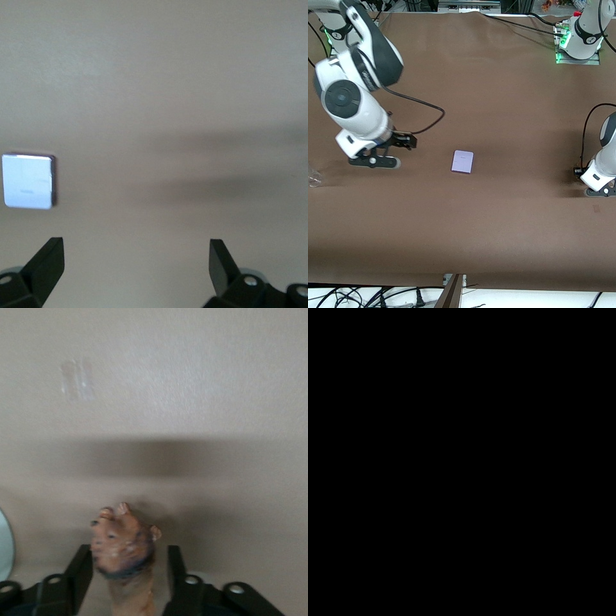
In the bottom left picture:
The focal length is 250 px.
[request] At what distance from the camera does the lion statue at pixel (122,543) appear? Tell me briefly.
[reply] Looking through the camera, the lion statue at pixel (122,543) is about 122 mm away.
[request] At what distance from the camera does the spot at (117,486) appear? Tell me briefly.
[reply] Looking through the camera, the spot at (117,486) is about 189 mm away.
[request] At what distance from the camera does the spot at (146,348) appear? Tell me briefly.
[reply] Looking through the camera, the spot at (146,348) is about 170 mm away.
[request] At what distance from the camera does the spot at (28,498) appear? Tell me briefly.
[reply] Looking through the camera, the spot at (28,498) is about 195 mm away.
[request] At what distance from the camera does the spot at (296,363) appear? Tell me briefly.
[reply] Looking through the camera, the spot at (296,363) is about 167 mm away.
